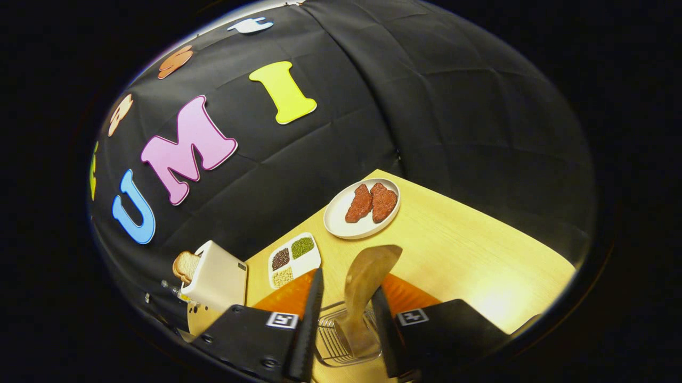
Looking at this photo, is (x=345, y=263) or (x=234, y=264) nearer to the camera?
(x=345, y=263)

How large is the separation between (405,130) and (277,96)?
1.867 ft

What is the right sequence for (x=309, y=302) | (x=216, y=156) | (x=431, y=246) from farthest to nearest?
(x=216, y=156) > (x=431, y=246) > (x=309, y=302)

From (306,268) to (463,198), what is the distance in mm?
789

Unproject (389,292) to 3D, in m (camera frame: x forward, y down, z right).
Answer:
(0.095, 0.074, 0.032)

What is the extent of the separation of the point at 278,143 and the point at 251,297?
56.6cm

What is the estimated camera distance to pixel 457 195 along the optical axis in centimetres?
71.3

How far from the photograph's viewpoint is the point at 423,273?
0.233 meters

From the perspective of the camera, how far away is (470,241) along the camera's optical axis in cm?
23.0

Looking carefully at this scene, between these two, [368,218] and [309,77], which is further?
[309,77]

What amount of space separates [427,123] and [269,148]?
2.085 feet

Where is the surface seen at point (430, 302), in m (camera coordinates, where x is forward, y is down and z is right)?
(0.072, 0.072, 0.053)

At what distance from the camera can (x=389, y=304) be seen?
81 millimetres

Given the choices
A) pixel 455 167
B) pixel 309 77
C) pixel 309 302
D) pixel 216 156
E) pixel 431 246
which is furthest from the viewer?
pixel 455 167

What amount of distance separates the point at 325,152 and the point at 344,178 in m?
0.147

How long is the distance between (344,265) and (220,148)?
555 millimetres

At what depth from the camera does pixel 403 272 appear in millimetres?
254

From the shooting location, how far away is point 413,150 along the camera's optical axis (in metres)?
0.737

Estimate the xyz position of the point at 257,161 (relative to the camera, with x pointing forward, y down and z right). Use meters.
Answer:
(0.527, -0.136, -0.295)

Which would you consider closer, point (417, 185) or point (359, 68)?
point (417, 185)

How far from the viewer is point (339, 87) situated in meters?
0.580

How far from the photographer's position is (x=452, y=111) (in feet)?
1.581

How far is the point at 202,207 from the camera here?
459 mm
